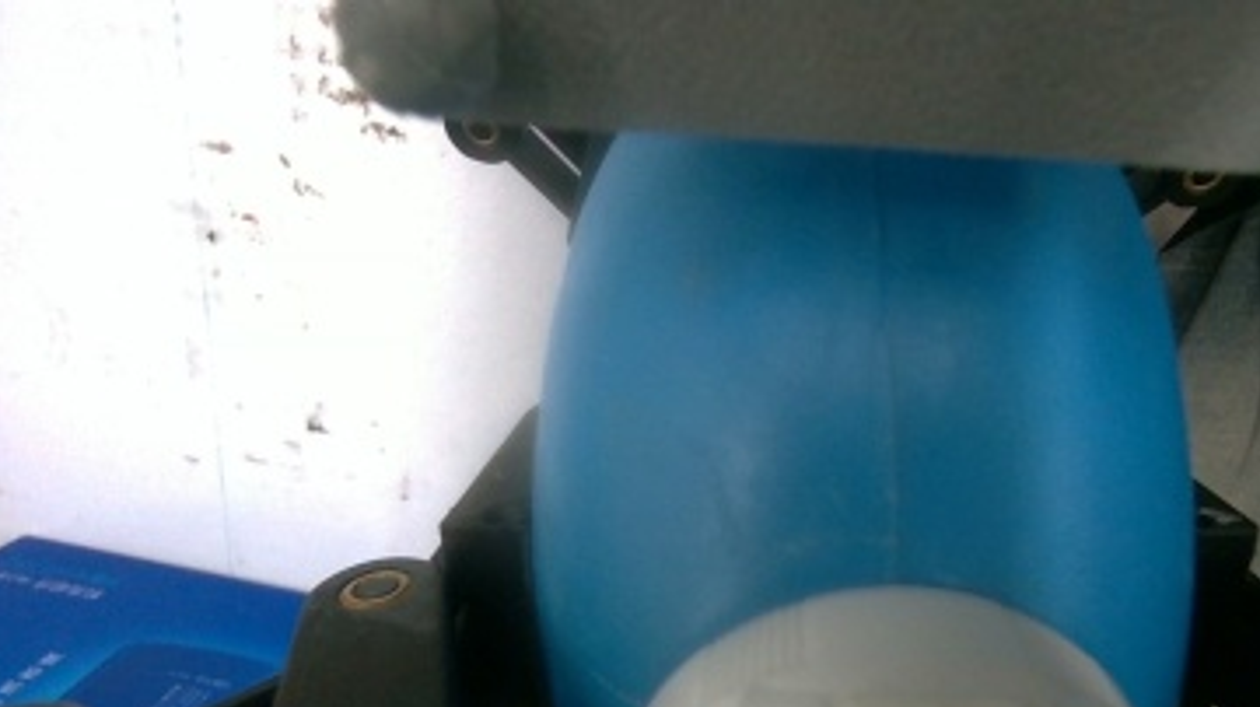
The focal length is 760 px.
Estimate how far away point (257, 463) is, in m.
0.303
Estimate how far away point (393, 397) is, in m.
0.288
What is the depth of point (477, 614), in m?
0.079
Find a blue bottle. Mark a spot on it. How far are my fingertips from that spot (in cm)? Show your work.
Where the fingertips would meet: at (800, 471), depth ≈ 11.4 cm
Blue bottle: at (862, 379), depth ≈ 6.3 cm
Forward = object depth - fingertip depth = 6.3 - 11.4 = -5.1 cm
Right of the fingertips ≈ 0.1 cm
Down from the fingertips ≈ -1.1 cm
Straight-line distance = √(forward² + right² + down²) = √((-5.1)² + 0.1² + (-1.1)²) = 5.2 cm
